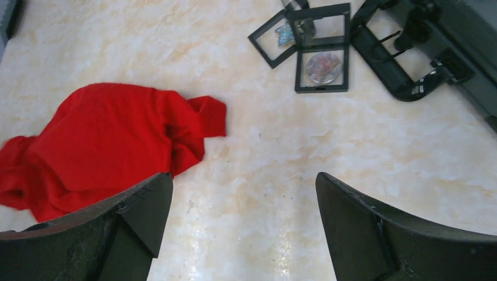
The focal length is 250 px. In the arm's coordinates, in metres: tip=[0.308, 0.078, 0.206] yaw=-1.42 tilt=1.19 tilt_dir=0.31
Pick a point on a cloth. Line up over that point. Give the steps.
Cloth: at (125, 133)
Going straight down, the gripper lands at: (297, 199)
Offset right in the image ≈ -0.256 m
Offset up in the image ≈ 0.103 m
Image right, in the arm's axes = (cos(yaw), sin(yaw)) = (cos(-1.42), sin(-1.42)) = (0.150, -0.989)
Image up, in the arm's axes = (-sin(yaw), cos(yaw)) = (0.989, 0.150)
Move = offset right * image right + offset up * image up = -0.256 * (0.150, -0.989) + 0.103 * (0.989, 0.150) = (0.063, 0.269) m
Target = tip + move = (0.308, 0.078) + (0.063, 0.269) = (0.371, 0.347) m
Length of the move = sqrt(0.063^2 + 0.269^2) = 0.276 m
Lined up already (within 0.02 m)? 0.276 >= 0.02, so no
